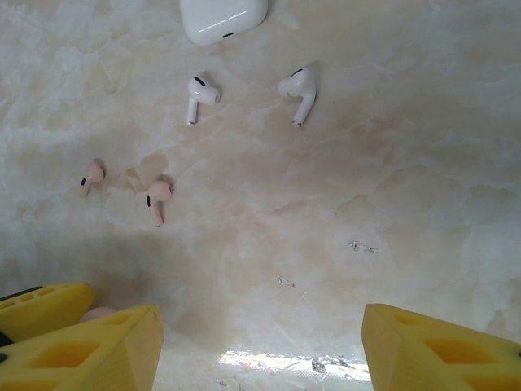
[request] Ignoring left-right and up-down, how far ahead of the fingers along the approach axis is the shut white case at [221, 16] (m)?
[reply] 0.163 m
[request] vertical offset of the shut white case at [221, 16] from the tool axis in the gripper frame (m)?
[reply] 0.089 m up
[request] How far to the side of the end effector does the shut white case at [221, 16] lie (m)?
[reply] 0.025 m left
